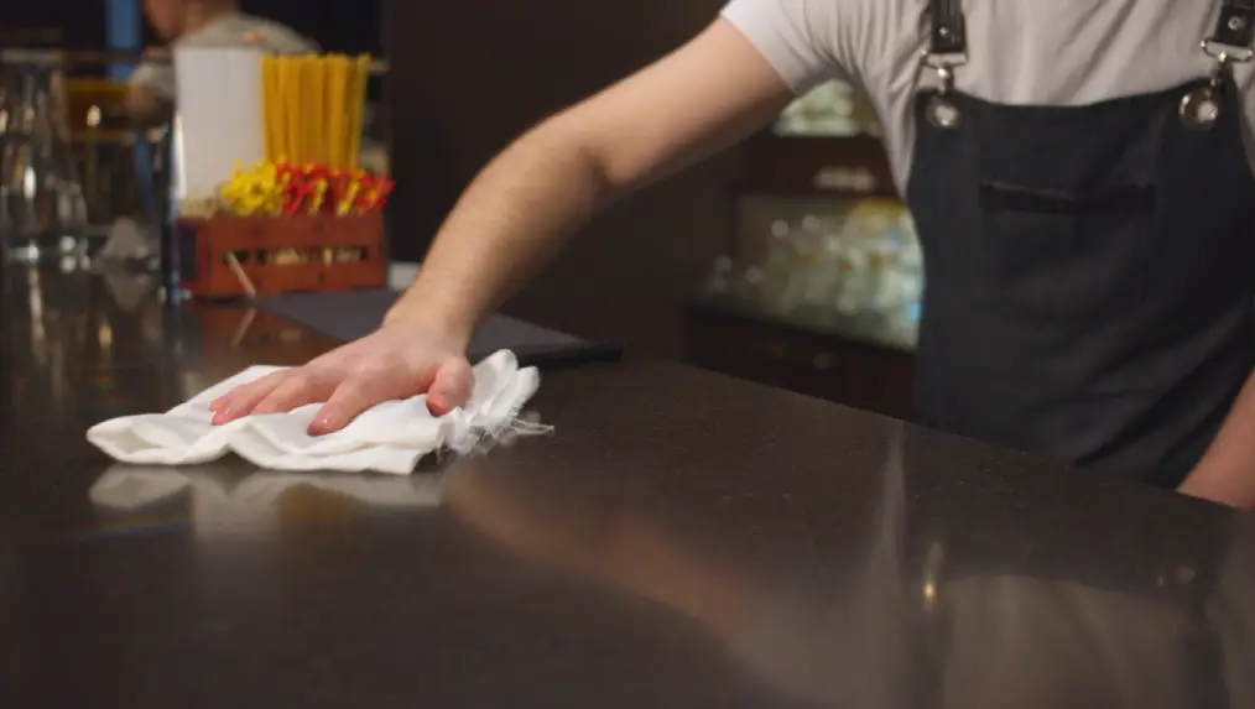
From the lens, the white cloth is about 1.3m away.
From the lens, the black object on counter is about 1.6m away.
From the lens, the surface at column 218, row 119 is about 2.1m away.
